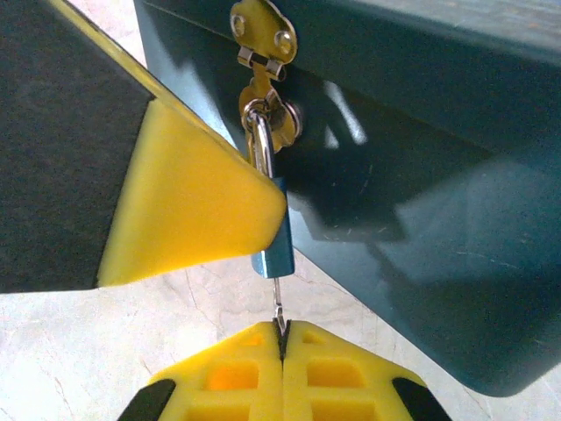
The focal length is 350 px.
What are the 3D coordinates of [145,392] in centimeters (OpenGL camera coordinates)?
(-2.3, -3.2, -6.0)

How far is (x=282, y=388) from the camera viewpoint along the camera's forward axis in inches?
2.40

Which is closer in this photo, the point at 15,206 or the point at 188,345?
the point at 15,206

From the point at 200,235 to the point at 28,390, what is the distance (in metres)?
0.27

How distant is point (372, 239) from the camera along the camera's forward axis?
9.3 cm

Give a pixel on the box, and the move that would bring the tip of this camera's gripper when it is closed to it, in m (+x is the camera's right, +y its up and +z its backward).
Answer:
(421, 219), offset (0.031, 0.033, 0.016)

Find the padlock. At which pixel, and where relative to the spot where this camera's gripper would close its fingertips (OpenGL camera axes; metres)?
(279,250), offset (-0.001, 0.025, 0.005)

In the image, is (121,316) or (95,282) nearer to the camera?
(95,282)

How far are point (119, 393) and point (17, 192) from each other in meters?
0.21

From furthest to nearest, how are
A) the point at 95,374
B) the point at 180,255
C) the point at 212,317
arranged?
the point at 95,374
the point at 212,317
the point at 180,255

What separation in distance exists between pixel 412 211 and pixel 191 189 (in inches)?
1.92

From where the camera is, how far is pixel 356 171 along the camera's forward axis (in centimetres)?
8.5

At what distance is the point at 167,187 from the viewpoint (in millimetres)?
62

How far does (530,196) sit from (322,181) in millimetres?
50

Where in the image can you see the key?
(278, 303)

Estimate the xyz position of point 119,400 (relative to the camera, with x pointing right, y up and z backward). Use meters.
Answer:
(-0.098, -0.118, -0.213)

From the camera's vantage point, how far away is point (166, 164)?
0.199 feet

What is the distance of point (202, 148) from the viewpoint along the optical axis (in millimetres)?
65

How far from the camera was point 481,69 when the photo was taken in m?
0.05

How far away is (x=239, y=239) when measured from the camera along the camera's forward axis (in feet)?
0.26
